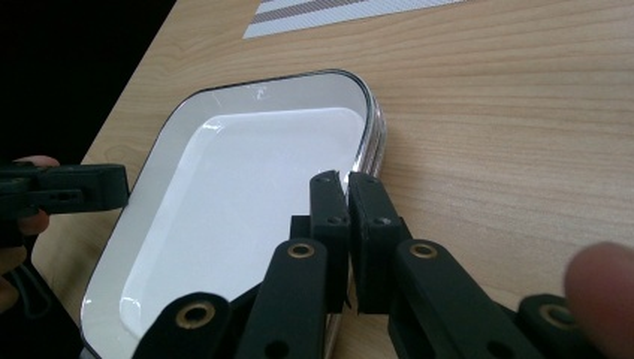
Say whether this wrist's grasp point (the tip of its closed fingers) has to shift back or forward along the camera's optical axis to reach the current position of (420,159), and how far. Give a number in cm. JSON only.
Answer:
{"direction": "forward", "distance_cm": 2.7}

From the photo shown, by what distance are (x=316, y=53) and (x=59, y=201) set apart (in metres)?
0.171

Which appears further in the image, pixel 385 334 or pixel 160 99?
pixel 160 99

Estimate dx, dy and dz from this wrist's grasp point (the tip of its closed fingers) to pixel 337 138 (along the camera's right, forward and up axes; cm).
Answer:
(0.1, 4.5, 2.6)

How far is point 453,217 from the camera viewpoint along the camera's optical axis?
0.123 m

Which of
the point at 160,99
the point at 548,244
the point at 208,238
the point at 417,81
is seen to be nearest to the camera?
the point at 548,244

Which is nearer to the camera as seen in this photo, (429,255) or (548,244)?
(429,255)

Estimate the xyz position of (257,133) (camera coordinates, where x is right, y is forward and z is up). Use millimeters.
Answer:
(-35, 193, 27)

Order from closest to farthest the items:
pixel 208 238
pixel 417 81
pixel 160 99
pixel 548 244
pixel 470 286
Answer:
1. pixel 470 286
2. pixel 548 244
3. pixel 417 81
4. pixel 208 238
5. pixel 160 99

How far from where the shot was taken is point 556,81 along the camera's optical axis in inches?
4.81

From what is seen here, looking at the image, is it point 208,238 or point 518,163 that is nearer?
point 518,163

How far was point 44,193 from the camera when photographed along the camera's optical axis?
17.3 cm

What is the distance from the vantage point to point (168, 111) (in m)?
0.287

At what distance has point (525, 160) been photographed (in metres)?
0.117

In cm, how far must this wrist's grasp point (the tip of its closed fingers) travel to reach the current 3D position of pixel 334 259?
3.8

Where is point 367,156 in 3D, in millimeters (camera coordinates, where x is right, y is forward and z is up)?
(17, 109, 8)

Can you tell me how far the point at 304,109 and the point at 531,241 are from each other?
120 millimetres

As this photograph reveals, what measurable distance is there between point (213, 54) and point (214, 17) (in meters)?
0.059

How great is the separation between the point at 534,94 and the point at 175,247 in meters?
0.192

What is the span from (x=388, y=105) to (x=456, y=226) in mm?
69

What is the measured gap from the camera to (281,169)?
17.0cm

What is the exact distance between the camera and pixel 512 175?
0.118 metres

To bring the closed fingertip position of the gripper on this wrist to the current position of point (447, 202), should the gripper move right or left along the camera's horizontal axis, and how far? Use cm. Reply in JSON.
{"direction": "right", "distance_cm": 4.2}

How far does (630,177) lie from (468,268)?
5.6 centimetres

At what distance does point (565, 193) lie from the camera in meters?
0.107

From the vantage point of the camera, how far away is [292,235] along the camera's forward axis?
0.265 ft

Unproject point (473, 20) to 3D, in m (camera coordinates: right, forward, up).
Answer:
(0.075, 0.154, 0.076)
